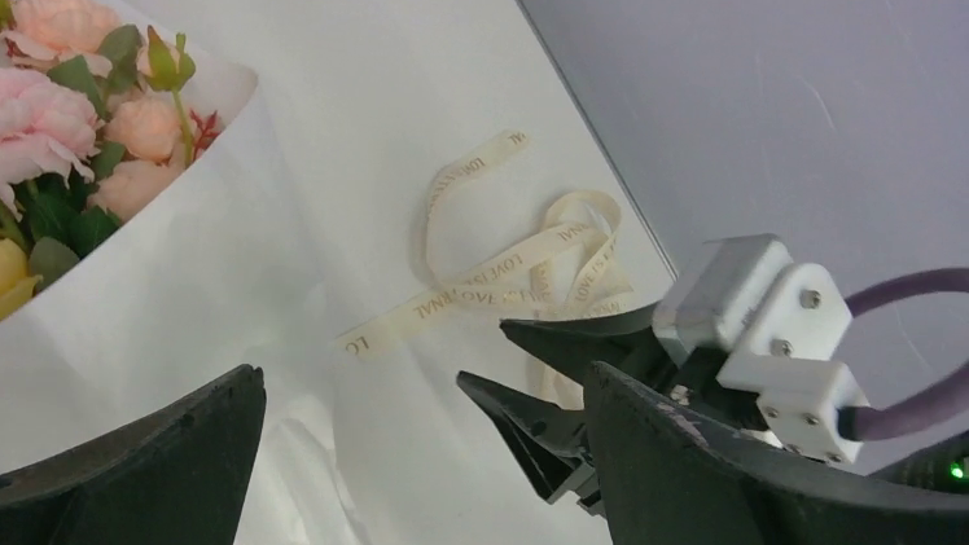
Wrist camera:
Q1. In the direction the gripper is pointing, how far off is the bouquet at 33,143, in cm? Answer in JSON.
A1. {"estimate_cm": 12.7}

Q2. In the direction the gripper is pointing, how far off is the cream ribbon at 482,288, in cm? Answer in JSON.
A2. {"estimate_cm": 21.6}

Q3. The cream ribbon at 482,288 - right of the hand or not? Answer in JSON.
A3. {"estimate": true}

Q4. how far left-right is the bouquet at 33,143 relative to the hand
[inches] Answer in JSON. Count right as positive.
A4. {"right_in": -6.6}

